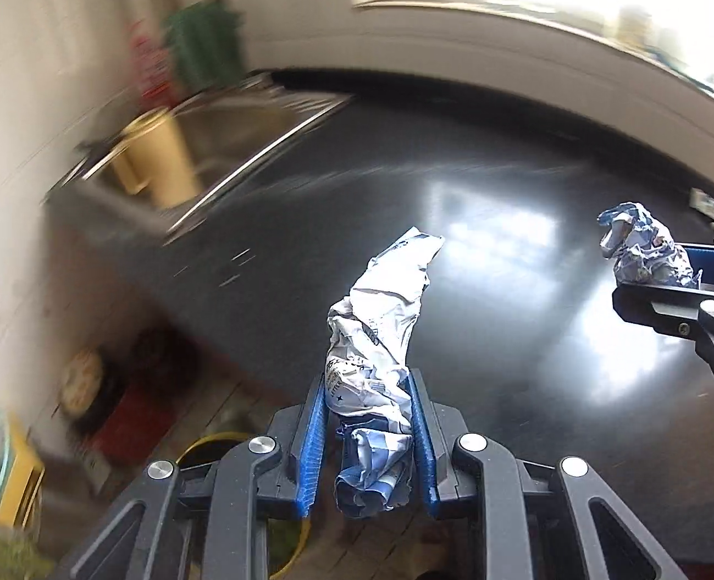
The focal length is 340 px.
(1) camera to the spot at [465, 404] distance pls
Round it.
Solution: I'd estimate 8 inches.
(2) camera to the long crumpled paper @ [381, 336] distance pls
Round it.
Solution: I'd estimate 5 inches.
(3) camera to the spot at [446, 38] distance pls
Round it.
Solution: I'd estimate 17 inches.
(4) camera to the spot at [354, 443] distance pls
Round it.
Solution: I'd estimate 4 inches.
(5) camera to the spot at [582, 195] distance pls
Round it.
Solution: I'd estimate 13 inches.
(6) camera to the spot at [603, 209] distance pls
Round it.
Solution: I'd estimate 12 inches.
